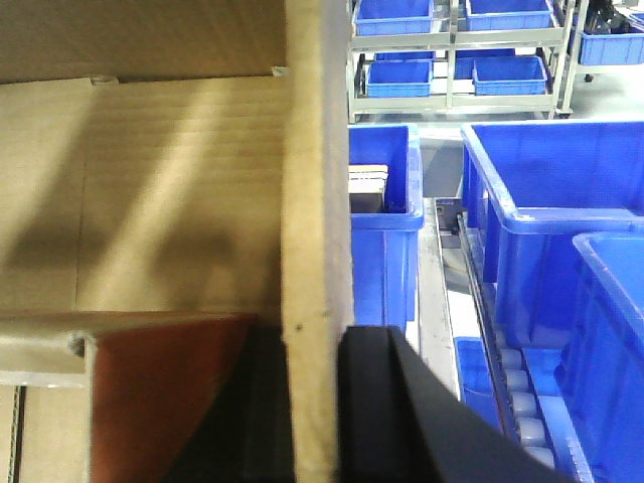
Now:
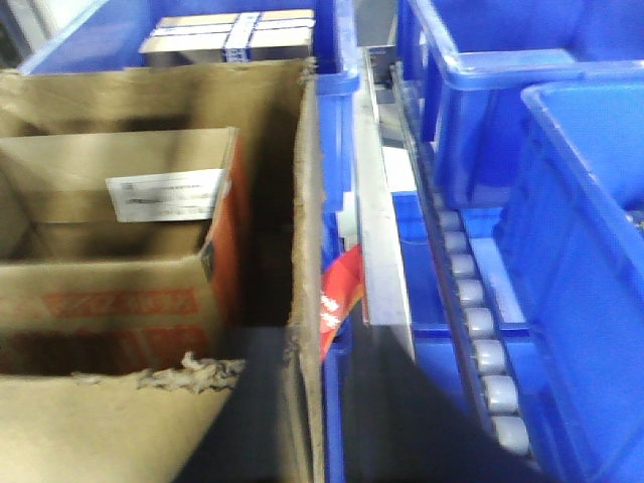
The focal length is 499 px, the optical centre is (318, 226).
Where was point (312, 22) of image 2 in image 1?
[386, 175]
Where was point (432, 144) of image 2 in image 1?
[494, 284]
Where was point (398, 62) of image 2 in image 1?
[464, 212]
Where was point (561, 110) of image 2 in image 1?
[614, 256]
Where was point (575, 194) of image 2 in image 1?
[624, 330]
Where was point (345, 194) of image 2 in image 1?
[408, 323]
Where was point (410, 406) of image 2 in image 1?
on the gripper
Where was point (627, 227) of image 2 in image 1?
out of view
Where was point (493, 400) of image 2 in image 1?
out of view
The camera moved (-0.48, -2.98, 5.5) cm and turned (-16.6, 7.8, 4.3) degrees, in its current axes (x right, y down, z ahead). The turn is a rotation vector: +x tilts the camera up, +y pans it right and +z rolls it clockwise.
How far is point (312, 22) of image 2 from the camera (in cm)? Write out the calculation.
In image 1: (386, 175)
Lens distortion: small
With the camera's turn undone = (386, 175) rotated by (16.6, -7.8, -4.3) degrees = (310, 18)
Disparity in y = 18 - 22 = -4 px, too small to triangulate
Depth by eye ≈ 71.8 cm
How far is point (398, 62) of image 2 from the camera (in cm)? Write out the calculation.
In image 1: (464, 212)
Lens distortion: small
With the camera's turn undone = (464, 212) rotated by (16.6, -7.8, -4.3) degrees = (391, 56)
Disparity in x = 391 - 398 = -7 px, too small to triangulate
Depth by eye ≈ 86.5 cm
